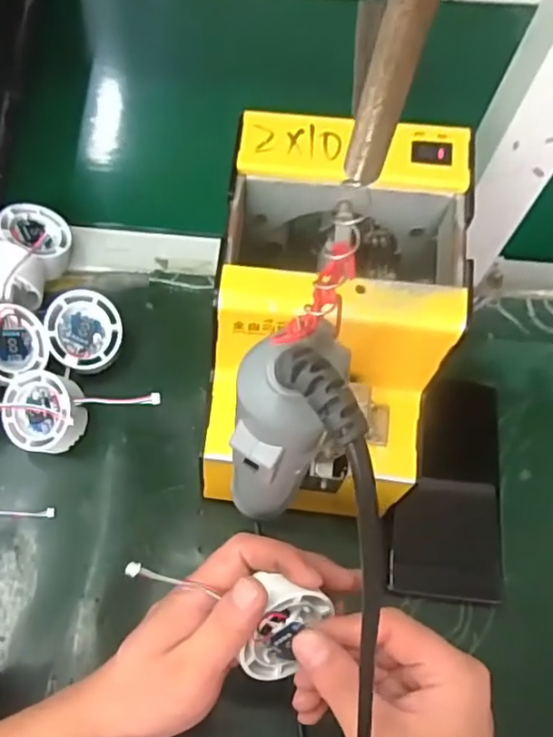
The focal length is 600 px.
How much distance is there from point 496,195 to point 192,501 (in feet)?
0.87

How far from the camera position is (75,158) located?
678 millimetres

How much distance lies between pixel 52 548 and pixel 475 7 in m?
0.65

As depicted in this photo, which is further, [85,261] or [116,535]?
[85,261]

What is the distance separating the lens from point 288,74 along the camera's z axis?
0.72 meters

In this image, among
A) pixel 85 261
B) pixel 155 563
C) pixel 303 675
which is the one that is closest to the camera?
pixel 303 675

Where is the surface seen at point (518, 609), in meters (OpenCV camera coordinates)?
(0.156, 0.160, 0.391)

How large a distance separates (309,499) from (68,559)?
16.5 centimetres

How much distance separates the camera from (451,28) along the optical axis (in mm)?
728

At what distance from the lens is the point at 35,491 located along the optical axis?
0.40 m

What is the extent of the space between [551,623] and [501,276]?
0.27 m

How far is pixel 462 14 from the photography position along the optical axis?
72.3 centimetres

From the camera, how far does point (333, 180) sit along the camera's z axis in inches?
14.21

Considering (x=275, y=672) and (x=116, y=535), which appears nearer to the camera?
(x=275, y=672)

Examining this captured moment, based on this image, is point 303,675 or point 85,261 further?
point 85,261

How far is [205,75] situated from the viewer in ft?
2.33

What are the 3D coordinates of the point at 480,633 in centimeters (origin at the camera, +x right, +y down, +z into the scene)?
(13.1, 17.4, 38.1)

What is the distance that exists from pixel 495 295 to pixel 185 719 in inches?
15.20

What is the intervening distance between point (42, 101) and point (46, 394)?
349 millimetres

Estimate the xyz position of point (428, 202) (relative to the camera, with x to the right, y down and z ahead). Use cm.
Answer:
(7.7, -8.0, 37.8)

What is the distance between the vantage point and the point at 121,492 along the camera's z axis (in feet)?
1.33

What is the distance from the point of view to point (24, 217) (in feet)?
1.58

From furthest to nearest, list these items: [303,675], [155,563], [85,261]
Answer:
[85,261] → [155,563] → [303,675]
